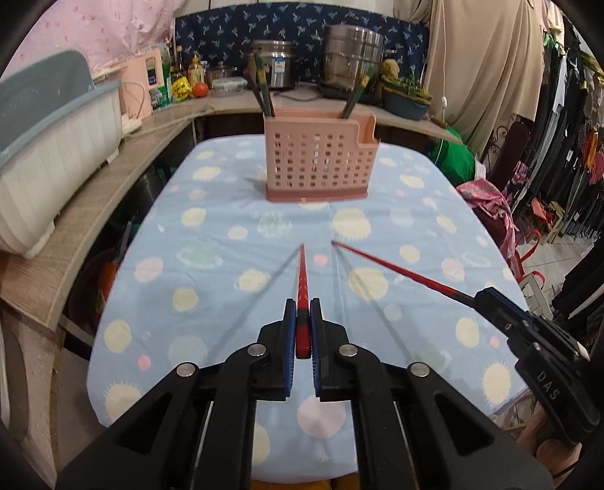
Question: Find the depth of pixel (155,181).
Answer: Approximately 600 mm.

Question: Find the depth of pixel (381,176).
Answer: Approximately 478 mm.

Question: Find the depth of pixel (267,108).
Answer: Approximately 276 mm.

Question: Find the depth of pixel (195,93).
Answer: Approximately 795 mm.

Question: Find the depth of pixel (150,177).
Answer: Approximately 568 mm.

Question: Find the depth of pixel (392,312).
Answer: Approximately 264 mm.

